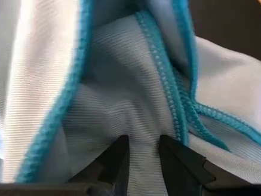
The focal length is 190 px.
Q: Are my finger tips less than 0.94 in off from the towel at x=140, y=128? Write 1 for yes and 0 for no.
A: 1
